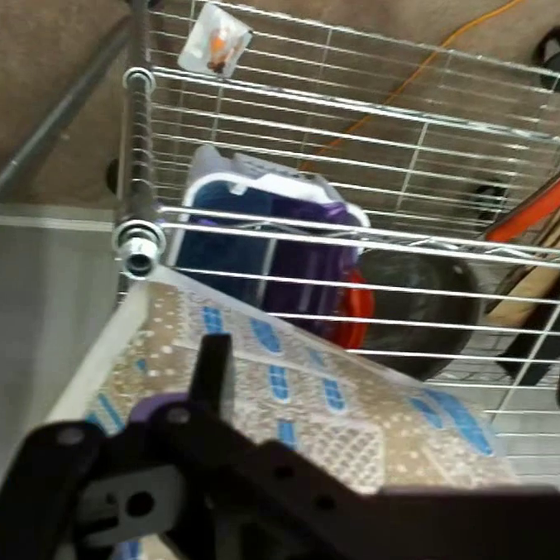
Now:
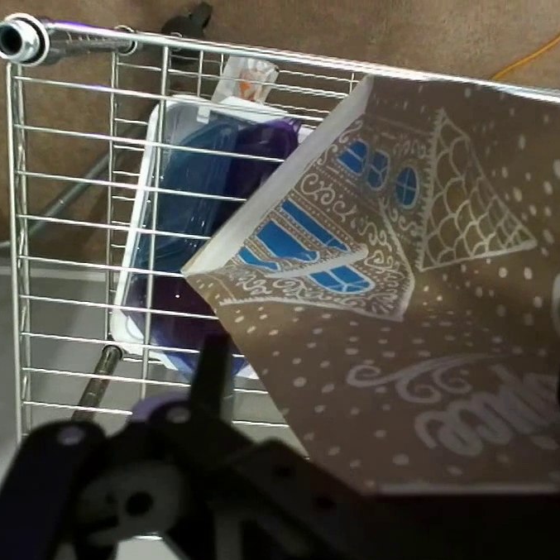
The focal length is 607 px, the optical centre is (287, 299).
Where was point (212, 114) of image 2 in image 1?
[249, 189]
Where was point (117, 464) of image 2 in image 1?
on the gripper
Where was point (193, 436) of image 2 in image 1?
on the gripper
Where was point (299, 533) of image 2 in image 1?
on the gripper
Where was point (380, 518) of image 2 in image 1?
on the gripper
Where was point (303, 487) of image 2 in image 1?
on the gripper
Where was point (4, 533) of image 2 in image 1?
on the gripper
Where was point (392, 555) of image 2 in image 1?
on the gripper
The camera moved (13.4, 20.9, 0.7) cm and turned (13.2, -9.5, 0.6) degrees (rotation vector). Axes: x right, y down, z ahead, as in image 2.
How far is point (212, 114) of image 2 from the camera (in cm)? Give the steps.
In image 1: (249, 189)
Lens distortion: small
Corrected for the turn = (249, 189) rotated by (-13.2, 9.5, -0.6) degrees = (350, 330)
Shift in y = 330 - 114 = 216 px
Pixels from centre = 330 - 299 = 31 px
Depth = (focal length * move down - pixels from centre * move ahead) / shift = (607 * 20.9 - 31 * 0.7) / 216 = (12686.3 - 21.7) / 216 = 12664.6 / 216 = 58.6 cm
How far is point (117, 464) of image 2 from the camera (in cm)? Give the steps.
In image 1: it moves with the camera, so can't triangulate
Depth by eye ≈ 11.0 cm
